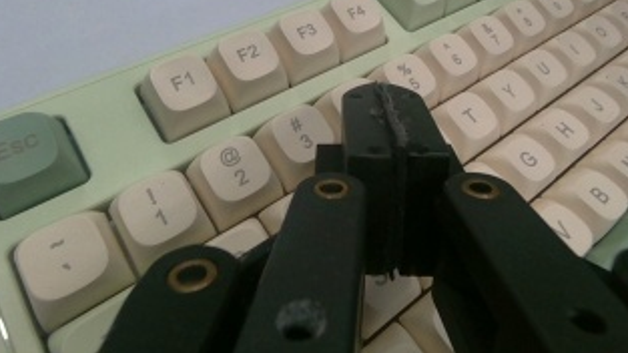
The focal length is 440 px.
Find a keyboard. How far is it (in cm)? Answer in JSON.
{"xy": [576, 63], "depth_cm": 14.9}
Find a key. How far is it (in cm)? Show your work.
Pixel: (75, 269)
Endpoints: (51, 225), (90, 307)
Size in pixels = sqrt((90 - 51)^2 + (307 - 225)^2) = 91 px
True size: about 1.8 cm
Depth = focal length * true size / size in pixels = 440 * 1.8 / 91 = 8.7 cm
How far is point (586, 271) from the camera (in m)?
0.054
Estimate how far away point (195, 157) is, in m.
0.104
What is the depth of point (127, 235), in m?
0.090
